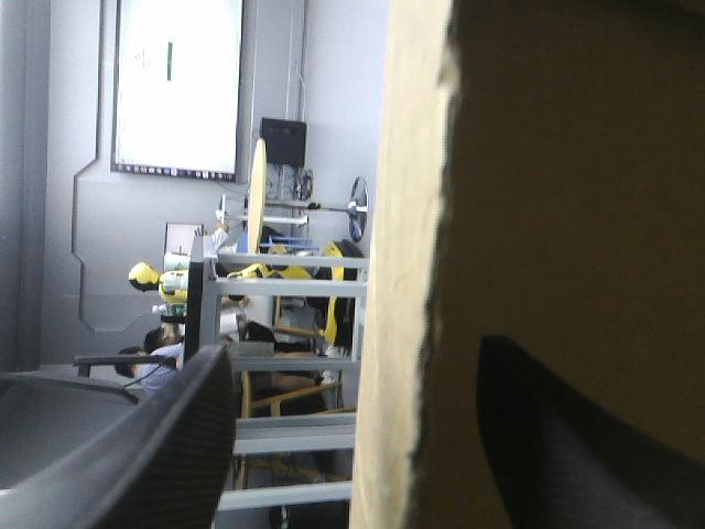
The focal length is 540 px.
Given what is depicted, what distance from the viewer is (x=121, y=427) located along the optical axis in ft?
0.276

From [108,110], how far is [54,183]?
33.74 inches

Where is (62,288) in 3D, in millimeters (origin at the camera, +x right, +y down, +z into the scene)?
(-2769, 494, 5326)

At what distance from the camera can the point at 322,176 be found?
4496 mm

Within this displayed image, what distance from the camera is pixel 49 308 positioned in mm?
5338

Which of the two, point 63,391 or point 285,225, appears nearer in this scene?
point 63,391

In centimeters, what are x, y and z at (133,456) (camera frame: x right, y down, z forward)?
(-2.9, 3.0, 7.5)

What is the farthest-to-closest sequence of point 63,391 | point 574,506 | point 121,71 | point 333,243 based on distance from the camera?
point 121,71
point 333,243
point 63,391
point 574,506

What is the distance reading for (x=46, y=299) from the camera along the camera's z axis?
5.324 m

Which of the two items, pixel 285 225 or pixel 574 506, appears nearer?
pixel 574 506

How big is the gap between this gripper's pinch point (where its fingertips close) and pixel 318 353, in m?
3.698

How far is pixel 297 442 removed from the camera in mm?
1888

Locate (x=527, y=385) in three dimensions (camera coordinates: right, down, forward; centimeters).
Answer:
(3.1, 2.5, 9.4)

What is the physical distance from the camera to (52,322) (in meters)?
5.365

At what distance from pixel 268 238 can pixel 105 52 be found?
2322mm

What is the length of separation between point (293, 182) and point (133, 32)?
197.0 centimetres

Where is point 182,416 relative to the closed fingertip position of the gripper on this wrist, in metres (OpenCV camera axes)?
(-0.028, -0.002, -0.031)

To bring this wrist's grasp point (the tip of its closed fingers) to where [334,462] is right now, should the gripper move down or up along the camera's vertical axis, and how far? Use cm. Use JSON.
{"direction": "down", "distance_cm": 150.5}

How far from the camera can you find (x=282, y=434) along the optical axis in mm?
1943

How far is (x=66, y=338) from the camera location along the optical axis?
540.8 centimetres

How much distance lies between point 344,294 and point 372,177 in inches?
61.41

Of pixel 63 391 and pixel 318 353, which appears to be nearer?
pixel 63 391

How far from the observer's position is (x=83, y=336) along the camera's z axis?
5.419 m

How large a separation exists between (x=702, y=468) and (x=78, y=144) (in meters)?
5.740

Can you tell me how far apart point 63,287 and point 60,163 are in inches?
46.80

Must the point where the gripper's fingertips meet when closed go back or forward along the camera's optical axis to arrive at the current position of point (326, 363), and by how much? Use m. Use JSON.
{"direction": "forward", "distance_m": 2.988}

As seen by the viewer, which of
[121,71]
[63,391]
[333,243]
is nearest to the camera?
[63,391]
